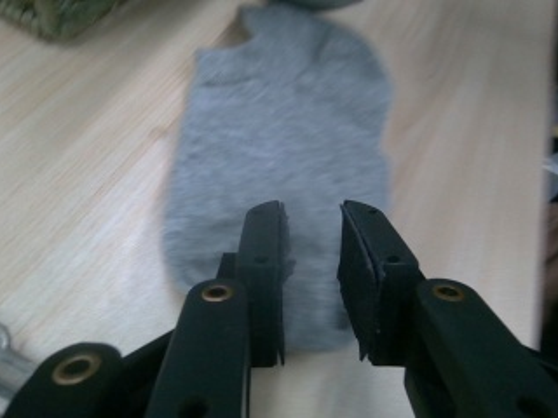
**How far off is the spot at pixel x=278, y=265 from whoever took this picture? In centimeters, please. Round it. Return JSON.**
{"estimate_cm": 7}

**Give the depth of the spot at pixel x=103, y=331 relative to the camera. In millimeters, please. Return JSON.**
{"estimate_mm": 100}

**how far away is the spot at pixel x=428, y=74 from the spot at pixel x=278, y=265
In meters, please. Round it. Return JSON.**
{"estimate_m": 0.16}

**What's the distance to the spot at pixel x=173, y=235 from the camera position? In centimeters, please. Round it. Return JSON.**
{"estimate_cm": 10}

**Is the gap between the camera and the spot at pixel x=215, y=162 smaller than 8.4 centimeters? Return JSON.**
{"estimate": false}

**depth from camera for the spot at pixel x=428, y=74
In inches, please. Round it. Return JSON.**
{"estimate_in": 7}

